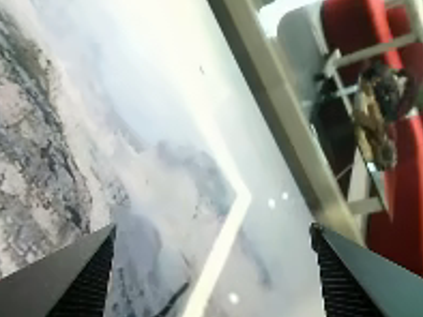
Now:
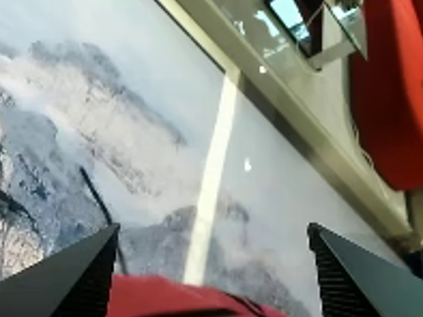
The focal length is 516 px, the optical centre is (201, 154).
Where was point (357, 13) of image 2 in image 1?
[388, 175]
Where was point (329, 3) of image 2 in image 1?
[366, 158]
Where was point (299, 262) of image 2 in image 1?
out of view
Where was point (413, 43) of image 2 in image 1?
out of view
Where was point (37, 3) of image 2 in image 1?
[170, 93]
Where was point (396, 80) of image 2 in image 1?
[415, 250]
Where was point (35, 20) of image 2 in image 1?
[165, 111]
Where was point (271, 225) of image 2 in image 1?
out of view
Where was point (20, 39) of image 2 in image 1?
[148, 128]
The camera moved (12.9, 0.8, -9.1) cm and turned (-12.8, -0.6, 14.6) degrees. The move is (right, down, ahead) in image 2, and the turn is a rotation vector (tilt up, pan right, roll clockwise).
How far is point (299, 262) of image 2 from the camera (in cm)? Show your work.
Match in image 1: out of view, so can't triangulate
Depth by eye ≈ 82.5 cm
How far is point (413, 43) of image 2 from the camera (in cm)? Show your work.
Match in image 1: out of view, so can't triangulate
Depth by eye ≈ 360.7 cm
